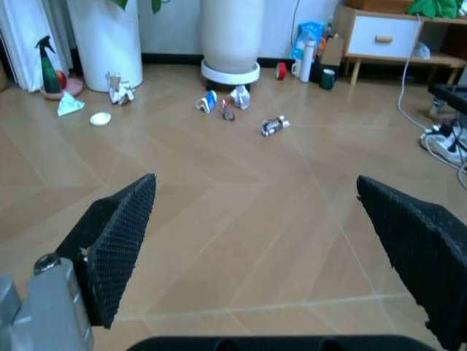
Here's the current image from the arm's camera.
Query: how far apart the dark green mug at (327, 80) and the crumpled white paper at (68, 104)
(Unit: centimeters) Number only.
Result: 157.1
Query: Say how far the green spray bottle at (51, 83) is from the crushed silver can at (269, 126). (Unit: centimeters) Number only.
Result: 116.3
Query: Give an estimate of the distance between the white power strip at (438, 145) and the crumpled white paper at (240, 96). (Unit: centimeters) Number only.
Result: 99.0
